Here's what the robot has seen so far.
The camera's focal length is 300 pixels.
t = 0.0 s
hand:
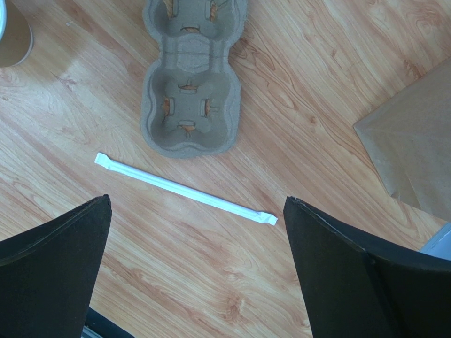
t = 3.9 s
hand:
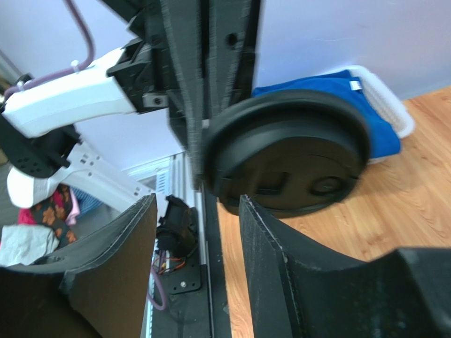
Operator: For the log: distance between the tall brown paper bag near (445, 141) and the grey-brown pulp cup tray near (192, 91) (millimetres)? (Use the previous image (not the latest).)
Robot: About 249 mm.
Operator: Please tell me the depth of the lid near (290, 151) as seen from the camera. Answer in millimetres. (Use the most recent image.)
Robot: I'd say 140 mm.
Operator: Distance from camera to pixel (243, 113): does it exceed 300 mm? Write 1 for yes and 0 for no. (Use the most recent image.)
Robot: 0
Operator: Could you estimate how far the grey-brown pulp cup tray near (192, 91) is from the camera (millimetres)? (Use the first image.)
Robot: Close to 345 mm.
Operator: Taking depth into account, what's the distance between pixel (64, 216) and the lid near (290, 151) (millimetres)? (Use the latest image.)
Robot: Around 824 mm.
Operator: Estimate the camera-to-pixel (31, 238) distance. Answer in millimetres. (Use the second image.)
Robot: 759 mm.
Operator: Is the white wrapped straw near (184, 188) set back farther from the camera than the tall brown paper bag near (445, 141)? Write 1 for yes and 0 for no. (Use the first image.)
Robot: 1
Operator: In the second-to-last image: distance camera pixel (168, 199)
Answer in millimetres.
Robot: Depth: 370 mm.
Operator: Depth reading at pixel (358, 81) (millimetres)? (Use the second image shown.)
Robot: Its depth is about 706 mm.
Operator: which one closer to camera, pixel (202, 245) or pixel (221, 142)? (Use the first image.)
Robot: Pixel (221, 142) is closest.
